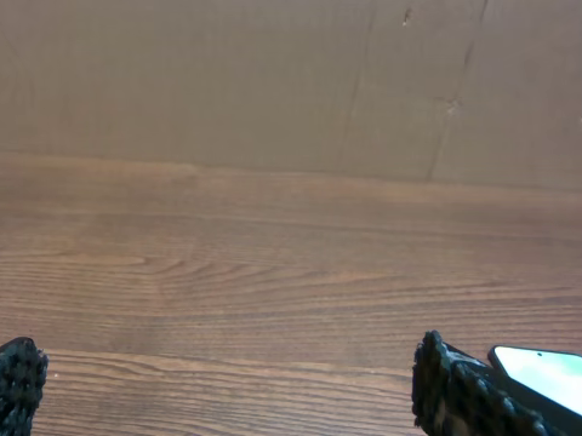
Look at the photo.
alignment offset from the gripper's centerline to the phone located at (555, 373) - 24.6 cm to the right, then 16.4 cm down
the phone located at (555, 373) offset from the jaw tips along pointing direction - 14.4 cm
